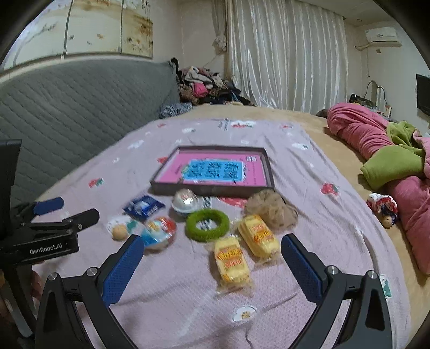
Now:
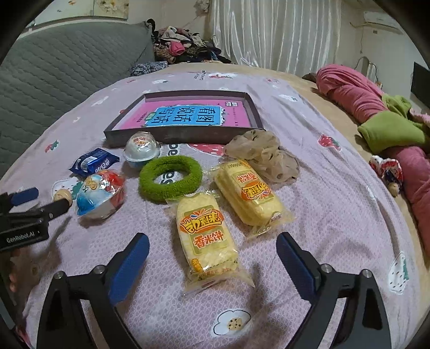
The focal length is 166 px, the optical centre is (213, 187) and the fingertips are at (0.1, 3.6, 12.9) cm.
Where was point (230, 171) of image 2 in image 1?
[248, 223]
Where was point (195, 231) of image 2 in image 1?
[226, 259]
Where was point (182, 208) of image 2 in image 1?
[218, 246]
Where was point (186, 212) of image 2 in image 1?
[220, 248]
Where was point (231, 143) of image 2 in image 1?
[249, 200]
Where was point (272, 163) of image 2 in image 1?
[277, 216]
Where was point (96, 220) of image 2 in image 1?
[155, 250]
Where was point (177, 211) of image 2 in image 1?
[214, 247]
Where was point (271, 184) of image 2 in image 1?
[275, 230]
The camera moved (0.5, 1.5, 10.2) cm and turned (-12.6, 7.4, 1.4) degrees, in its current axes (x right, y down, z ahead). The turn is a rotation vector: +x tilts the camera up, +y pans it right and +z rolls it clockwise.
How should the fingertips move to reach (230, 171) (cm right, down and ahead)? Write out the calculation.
Same point in image 1: (248, 223)
Lens distortion: too large to triangulate
Depth ≈ 16.9 cm
Right of the camera = (x − centre x) × depth ÷ focal length = (230 − 213) × 16.9 ÷ 166 = 1.7 cm
Down from the camera = (y − centre y) × depth ÷ focal length = (171 − 187) × 16.9 ÷ 166 = -1.6 cm
Offset = (right, down, depth) − fingertips = (1.7, -1.6, 16.9) − (0.1, 3.6, 12.9) = (1.6, -5.2, 4.0) cm
Between the fingers? no
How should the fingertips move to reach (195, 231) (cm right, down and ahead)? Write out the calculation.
Same point in image 1: (226, 259)
Lens distortion: too large to triangulate
Depth ≈ 12.6 cm
Right of the camera ≈ -1.4 cm
Down from the camera ≈ 3.5 cm
Offset = (right, down, depth) − fingertips = (-1.4, 3.5, 12.6) − (0.1, 3.6, 12.9) = (-1.5, -0.1, -0.3) cm
Between the fingers? yes
